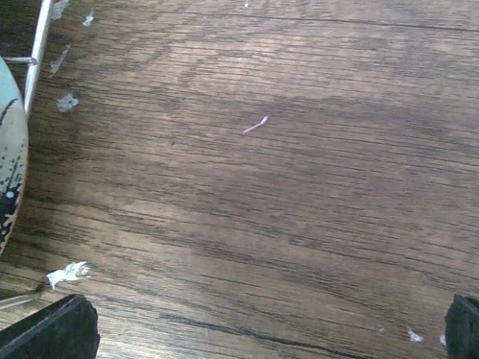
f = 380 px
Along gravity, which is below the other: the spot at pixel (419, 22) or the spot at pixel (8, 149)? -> The spot at pixel (419, 22)
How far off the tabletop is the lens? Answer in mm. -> 124 millimetres
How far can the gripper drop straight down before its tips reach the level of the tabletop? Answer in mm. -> 26 millimetres
